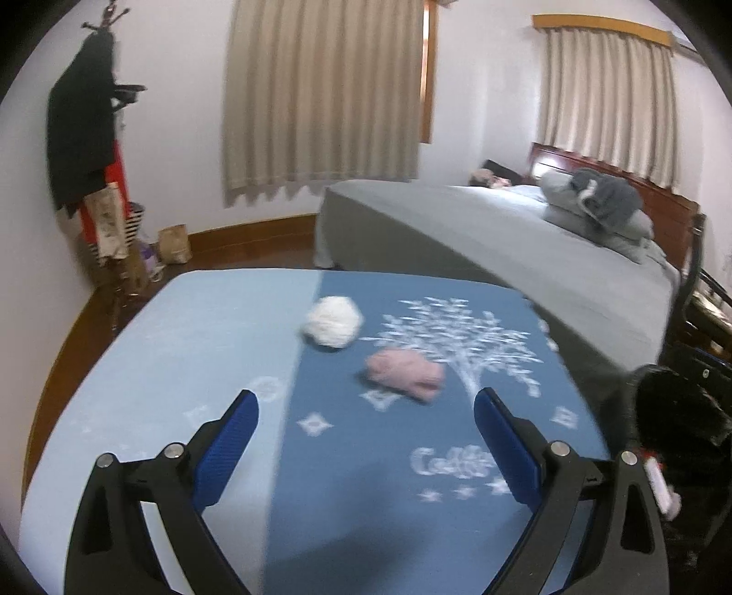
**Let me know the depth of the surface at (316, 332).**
28.1 centimeters

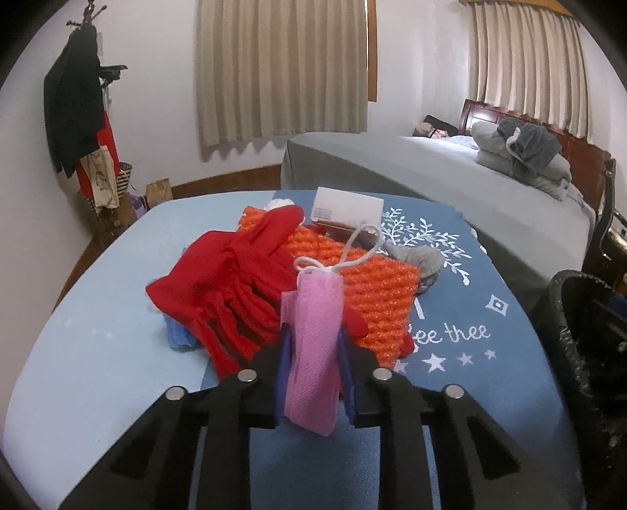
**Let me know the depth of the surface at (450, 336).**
17.1 centimeters

